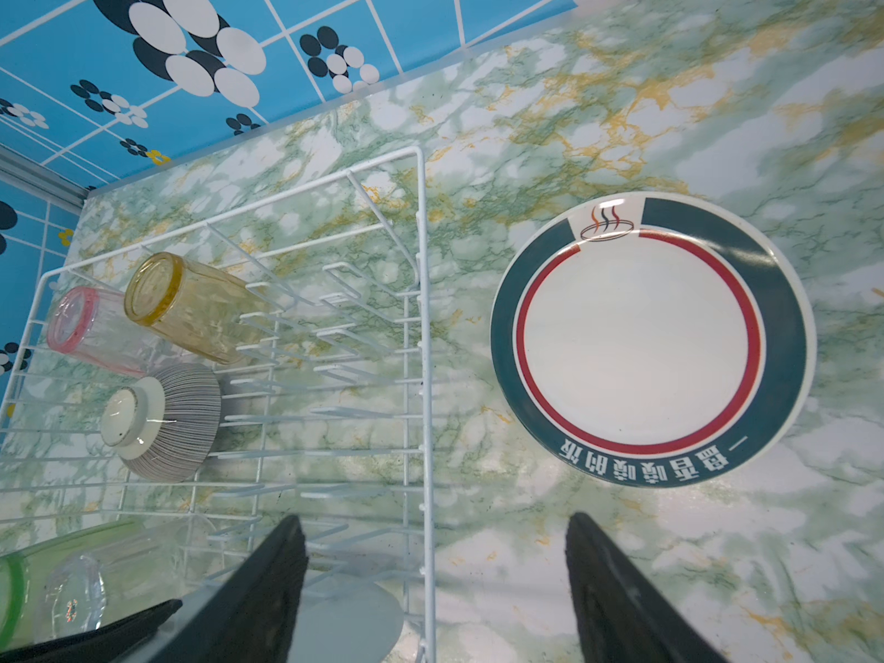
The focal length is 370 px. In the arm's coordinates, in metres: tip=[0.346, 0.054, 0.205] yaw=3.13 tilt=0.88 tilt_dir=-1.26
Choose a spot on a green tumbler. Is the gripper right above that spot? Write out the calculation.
Green tumbler: pixel (38, 576)
Going straight down, the gripper lands at: (527, 490)
Offset right in the picture: about -0.366 m
Offset up in the picture: about -0.057 m
Picture right, in the arm's axes = (cos(yaw), sin(yaw)) = (cos(3.13), sin(3.13)) = (-1.000, 0.012)
Picture up, in the arm's axes = (-sin(yaw), cos(yaw)) = (-0.012, -1.000)
Move = offset right * picture right + offset up * picture up = -0.366 * (-1.000, 0.012) + (-0.057) * (-0.012, -1.000) = (0.367, 0.053) m
Goal = tip + move = (0.346, 0.054) + (0.367, 0.053) = (0.713, 0.107) m
Length of the move = sqrt(0.367^2 + 0.053^2) = 0.371 m
Lined up (within 0.02 m)? 0.371 >= 0.02, so no
